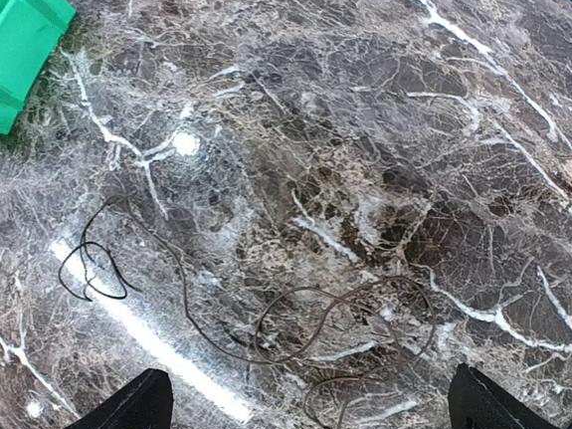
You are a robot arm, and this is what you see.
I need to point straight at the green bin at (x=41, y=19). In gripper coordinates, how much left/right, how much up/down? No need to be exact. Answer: Left: 25 centimetres and up: 17 centimetres.
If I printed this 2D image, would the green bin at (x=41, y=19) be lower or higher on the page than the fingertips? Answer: Higher.
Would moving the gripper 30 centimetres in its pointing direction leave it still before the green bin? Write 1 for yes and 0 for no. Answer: 0
